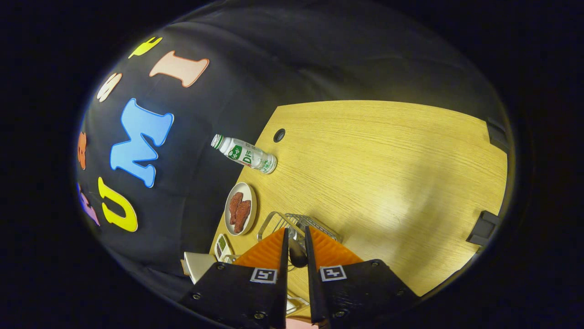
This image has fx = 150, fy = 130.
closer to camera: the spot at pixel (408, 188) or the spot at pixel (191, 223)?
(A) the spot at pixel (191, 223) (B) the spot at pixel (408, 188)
B
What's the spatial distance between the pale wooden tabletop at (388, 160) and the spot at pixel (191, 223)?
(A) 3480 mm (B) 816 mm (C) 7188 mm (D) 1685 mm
B
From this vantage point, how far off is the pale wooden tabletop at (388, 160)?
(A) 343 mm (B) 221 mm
B
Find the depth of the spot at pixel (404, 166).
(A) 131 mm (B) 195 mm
B
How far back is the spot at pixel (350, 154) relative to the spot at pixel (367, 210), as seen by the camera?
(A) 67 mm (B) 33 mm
A
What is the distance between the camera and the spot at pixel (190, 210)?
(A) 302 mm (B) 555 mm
B
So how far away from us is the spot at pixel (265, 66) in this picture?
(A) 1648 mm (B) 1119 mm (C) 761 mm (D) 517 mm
D
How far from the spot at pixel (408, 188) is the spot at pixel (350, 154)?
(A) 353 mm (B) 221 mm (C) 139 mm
C
